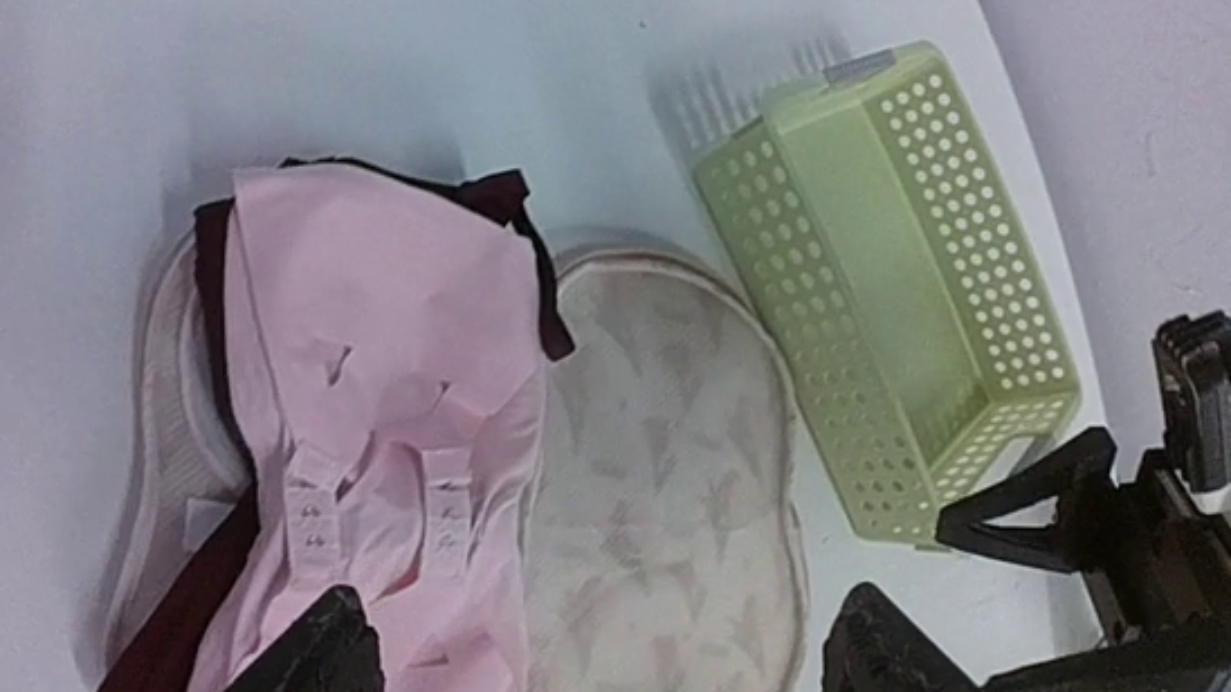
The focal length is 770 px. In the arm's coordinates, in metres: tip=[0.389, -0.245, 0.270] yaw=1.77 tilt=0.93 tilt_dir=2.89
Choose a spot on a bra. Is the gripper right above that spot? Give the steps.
Bra: pixel (374, 387)
Spot straight below the gripper: (337, 551)
Offset right in the picture ~ 0.012 m
Offset up in the picture ~ 0.063 m
Picture right, in the arm's axes = (cos(yaw), sin(yaw)) = (cos(1.77), sin(1.77)) = (-0.198, 0.980)
Picture up, in the arm's axes = (-sin(yaw), cos(yaw)) = (-0.980, -0.198)
Move = offset right * picture right + offset up * picture up = 0.012 * (-0.198, 0.980) + 0.063 * (-0.980, -0.198) = (-0.064, -0.001) m
New position = tip + move = (0.389, -0.245) + (-0.064, -0.001) = (0.325, -0.246) m
Distance to move = sqrt((-0.064)**2 + (-0.001)**2) = 0.064 m
Lined up (within 0.02 m)? 0.064 >= 0.02, so no
